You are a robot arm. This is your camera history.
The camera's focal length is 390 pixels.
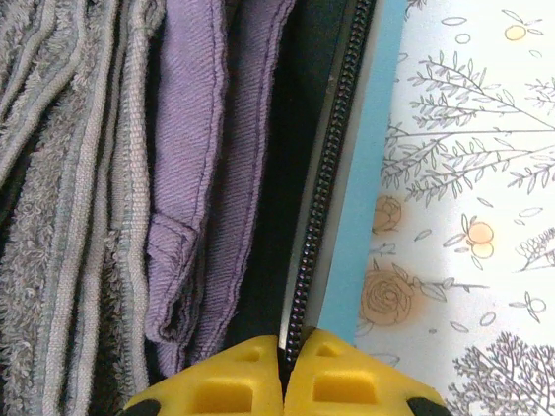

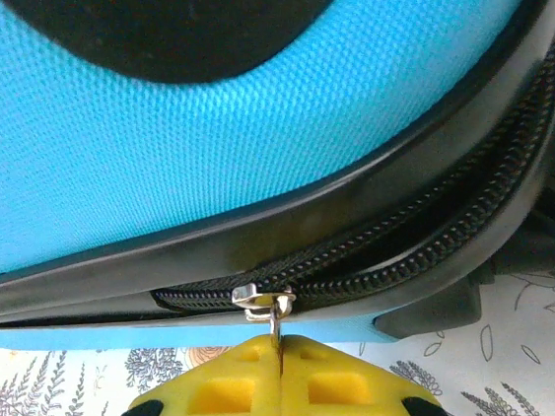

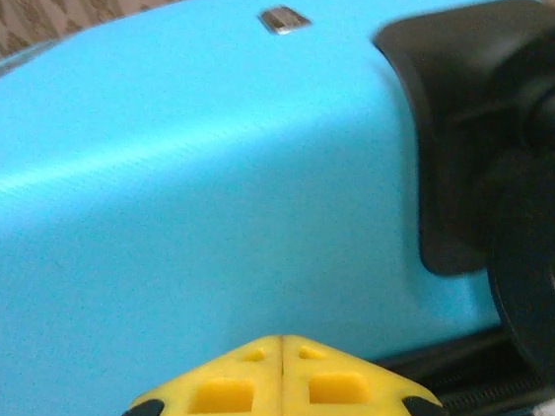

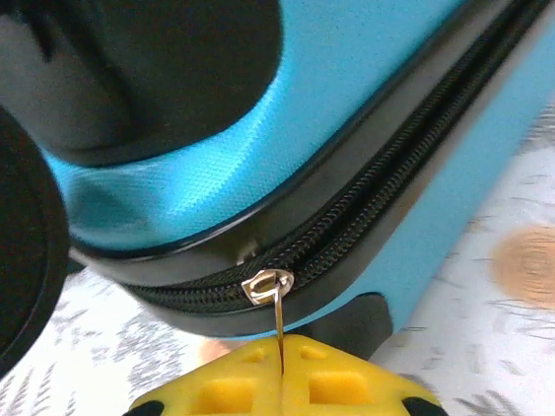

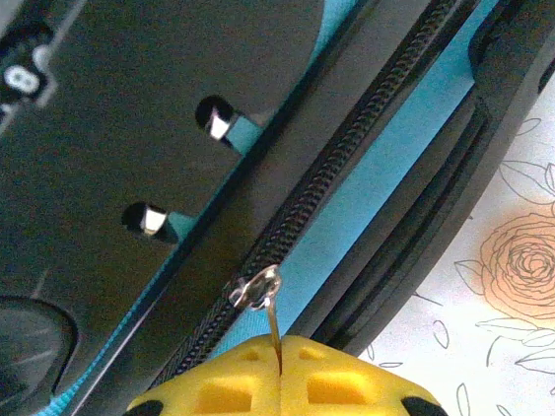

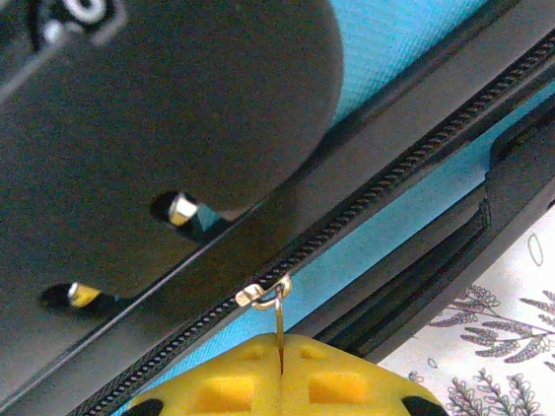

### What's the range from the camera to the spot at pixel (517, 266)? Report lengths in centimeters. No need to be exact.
15

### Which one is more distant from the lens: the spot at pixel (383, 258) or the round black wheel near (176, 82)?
spot at pixel (383, 258)

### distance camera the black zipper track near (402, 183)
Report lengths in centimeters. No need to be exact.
8

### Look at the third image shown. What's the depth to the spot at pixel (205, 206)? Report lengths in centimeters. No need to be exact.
9

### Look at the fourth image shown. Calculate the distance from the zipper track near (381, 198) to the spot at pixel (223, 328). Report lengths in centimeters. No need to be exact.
5

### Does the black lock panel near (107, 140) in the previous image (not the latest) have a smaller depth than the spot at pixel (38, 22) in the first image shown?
Yes

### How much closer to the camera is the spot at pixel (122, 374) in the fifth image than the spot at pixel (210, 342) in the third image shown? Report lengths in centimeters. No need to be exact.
3

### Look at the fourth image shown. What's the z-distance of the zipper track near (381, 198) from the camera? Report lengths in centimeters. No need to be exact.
10

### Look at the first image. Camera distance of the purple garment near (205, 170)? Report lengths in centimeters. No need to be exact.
10

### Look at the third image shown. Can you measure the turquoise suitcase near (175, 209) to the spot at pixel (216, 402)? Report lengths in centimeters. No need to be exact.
4

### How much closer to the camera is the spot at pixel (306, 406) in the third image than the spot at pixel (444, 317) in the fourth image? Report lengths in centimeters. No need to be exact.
13

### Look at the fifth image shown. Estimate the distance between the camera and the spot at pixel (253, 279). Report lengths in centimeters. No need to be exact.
8

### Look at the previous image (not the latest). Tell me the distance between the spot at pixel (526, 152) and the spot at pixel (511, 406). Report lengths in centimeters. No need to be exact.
10

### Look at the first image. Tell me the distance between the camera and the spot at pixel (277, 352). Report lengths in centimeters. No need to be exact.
8

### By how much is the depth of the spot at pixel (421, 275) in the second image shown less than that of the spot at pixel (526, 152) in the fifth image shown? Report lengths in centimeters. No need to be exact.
8

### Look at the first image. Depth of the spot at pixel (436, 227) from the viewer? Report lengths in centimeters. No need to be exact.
18

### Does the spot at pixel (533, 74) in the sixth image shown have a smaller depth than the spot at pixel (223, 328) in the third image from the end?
Yes

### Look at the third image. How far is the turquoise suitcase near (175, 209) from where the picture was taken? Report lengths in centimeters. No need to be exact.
9

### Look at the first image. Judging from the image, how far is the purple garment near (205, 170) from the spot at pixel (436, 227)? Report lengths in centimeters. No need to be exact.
12

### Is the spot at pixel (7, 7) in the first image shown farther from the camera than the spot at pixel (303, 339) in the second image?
Yes

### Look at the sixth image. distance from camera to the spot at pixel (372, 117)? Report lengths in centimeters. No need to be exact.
6

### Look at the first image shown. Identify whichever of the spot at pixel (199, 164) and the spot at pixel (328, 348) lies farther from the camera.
spot at pixel (199, 164)

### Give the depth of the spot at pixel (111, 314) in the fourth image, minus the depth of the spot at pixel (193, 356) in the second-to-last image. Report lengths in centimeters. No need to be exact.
20

